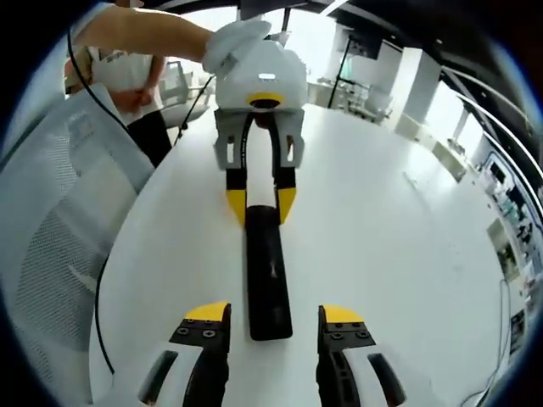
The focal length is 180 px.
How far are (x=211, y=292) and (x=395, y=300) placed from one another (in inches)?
8.57

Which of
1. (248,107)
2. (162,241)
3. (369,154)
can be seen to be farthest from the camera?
(369,154)

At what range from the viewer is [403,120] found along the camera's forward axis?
244.5 centimetres

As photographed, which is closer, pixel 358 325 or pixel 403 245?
pixel 358 325

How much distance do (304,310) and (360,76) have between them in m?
4.31

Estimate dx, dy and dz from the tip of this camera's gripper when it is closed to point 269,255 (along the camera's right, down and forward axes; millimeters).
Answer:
(-14, -18, 49)

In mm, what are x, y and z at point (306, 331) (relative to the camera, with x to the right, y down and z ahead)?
(33, 109, 146)

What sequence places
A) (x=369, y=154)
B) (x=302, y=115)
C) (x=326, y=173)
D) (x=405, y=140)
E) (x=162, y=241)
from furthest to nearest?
(x=405, y=140)
(x=369, y=154)
(x=326, y=173)
(x=162, y=241)
(x=302, y=115)

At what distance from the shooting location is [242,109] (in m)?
0.14

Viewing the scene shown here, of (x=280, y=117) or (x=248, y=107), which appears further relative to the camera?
(x=280, y=117)

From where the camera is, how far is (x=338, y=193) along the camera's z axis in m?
0.28

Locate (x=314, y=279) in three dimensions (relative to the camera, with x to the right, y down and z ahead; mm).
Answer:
(45, 66, 182)

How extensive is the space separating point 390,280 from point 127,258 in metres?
0.33

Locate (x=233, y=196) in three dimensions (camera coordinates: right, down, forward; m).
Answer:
(-0.041, -0.023, 0.187)

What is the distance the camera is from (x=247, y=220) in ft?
0.68

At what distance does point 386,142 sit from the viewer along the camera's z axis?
0.53 metres

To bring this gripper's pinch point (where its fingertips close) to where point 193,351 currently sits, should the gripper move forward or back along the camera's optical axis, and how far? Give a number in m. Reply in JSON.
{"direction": "back", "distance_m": 0.075}

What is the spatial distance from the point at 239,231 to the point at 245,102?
5.62 inches

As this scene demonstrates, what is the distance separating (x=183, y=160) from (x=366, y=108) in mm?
3179

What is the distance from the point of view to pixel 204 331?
7.1 centimetres

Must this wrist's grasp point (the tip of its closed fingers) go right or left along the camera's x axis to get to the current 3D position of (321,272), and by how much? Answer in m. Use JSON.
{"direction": "right", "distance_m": 0.043}

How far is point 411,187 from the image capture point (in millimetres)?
349

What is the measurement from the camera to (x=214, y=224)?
212mm

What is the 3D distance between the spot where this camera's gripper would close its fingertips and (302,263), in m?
0.07

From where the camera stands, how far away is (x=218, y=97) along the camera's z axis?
0.11 m

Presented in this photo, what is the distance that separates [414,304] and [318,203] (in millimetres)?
209
